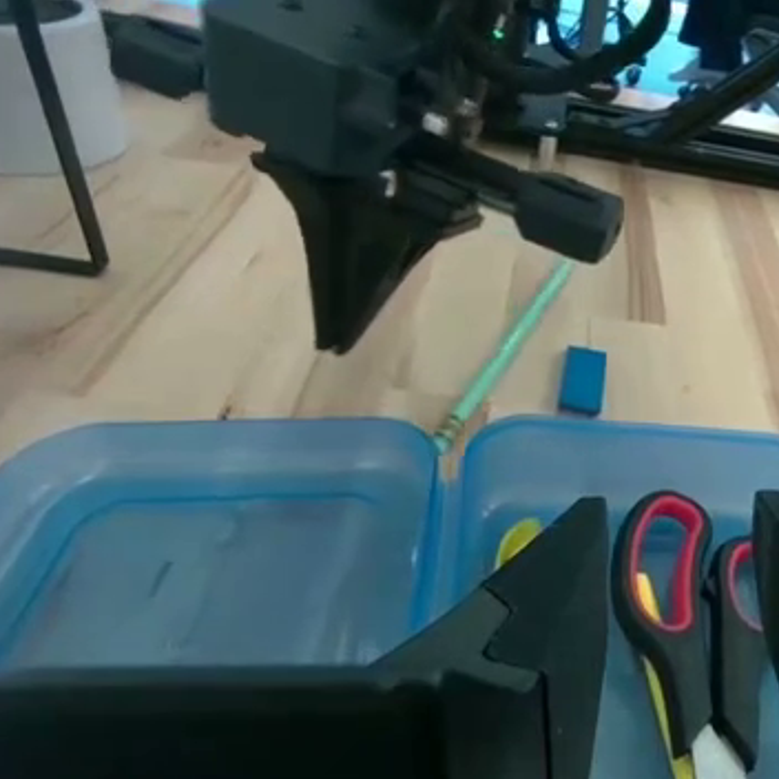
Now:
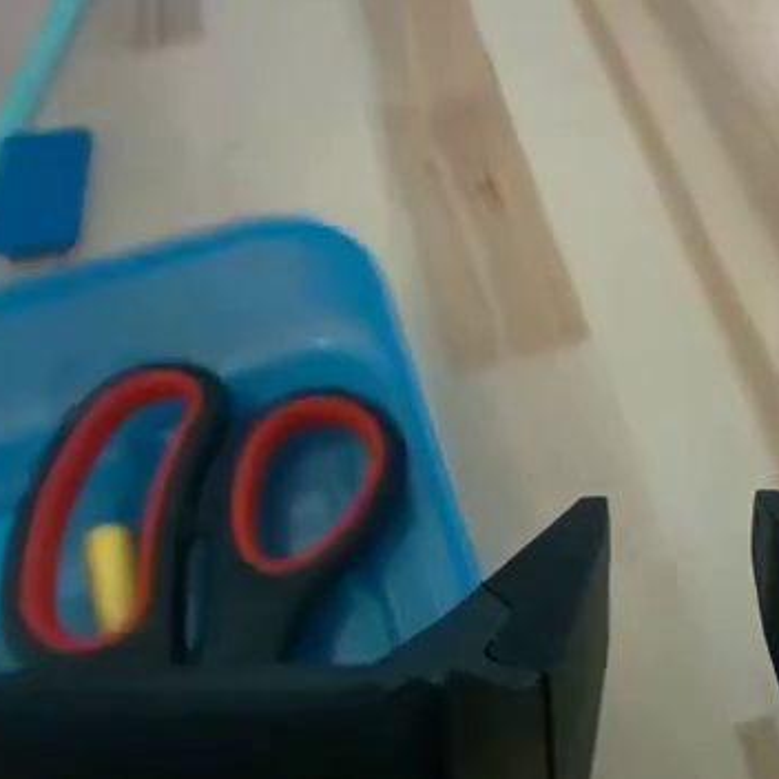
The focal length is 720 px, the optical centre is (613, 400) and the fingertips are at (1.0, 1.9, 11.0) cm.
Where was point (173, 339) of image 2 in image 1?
[686, 483]
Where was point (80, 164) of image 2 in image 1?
[603, 371]
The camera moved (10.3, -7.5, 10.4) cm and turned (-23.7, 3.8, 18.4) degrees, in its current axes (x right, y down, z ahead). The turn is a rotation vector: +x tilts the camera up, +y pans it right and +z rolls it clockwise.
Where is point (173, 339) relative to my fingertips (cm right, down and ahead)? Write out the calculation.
In image 1: (686, 483)
Lens distortion: small
Without the rotation = (686, 483) rotated by (23.7, -3.8, -18.4) degrees = (614, 163)
Parallax in x = 614 - 173 = 441 px
Pixels from centre = 614 - 613 = 1 px
Depth = (focal length · move right - pixels from centre · move ahead) / parallax = (720 · 10.3 - 1 · 10.4) / 441 = (7416 - 10.4) / 441 = 7405.6 / 441 = 16.8 cm
Right of the camera = (x - centre x) · depth / focal length = (173 - 613) · 16.8 / 720 = -10.3 cm
Down from the camera = (y - centre y) · depth / focal length = (339 - 400) · 16.8 / 720 = -1.4 cm
From the fingertips = (right, down, depth) - fingertips = (-10.3, -1.4, 16.8) - (1.0, 1.9, 11.0) = (-11.3, -3.3, 5.8) cm
Would closing now pinch that exact spot? no
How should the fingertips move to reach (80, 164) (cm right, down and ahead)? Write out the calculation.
In image 1: (603, 371)
Lens distortion: small
Without the rotation = (603, 371) rotated by (23.7, -3.8, -18.4) degrees = (490, 67)
Parallax in x = 490 - 80 = 410 px
Pixels from centre = 490 - 613 = -123 px
Depth = (focal length · move right - pixels from centre · move ahead) / parallax = (720 · 10.3 - (-123) · 10.4) / 410 = (7416 - (-1279.2)) / 410 = 8695.2 / 410 = 21.2 cm
Right of the camera ≈ -15.9 cm
Down from the camera ≈ -7.1 cm
From the fingertips = (right, down, depth) - fingertips = (-15.9, -7.1, 21.2) - (1.0, 1.9, 11.0) = (-16.9, -9.0, 10.2) cm
Would closing now pinch that exact spot? no
